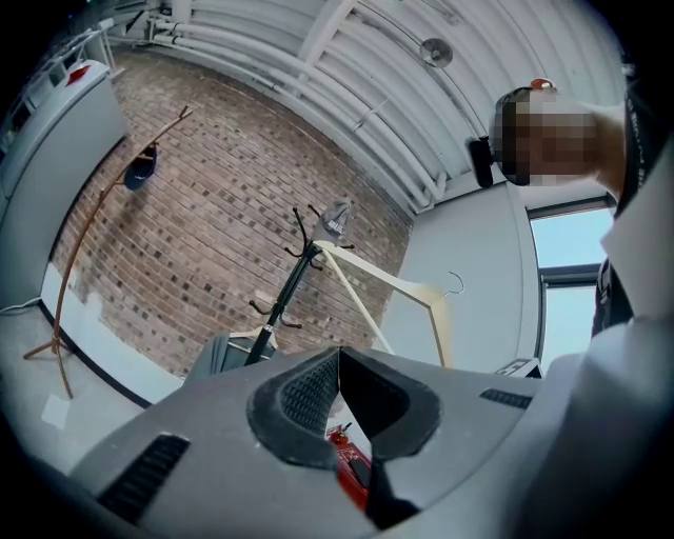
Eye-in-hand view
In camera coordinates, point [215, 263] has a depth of 80 cm.
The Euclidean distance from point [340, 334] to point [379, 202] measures 126 cm.
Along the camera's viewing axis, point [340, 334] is 117 cm out.
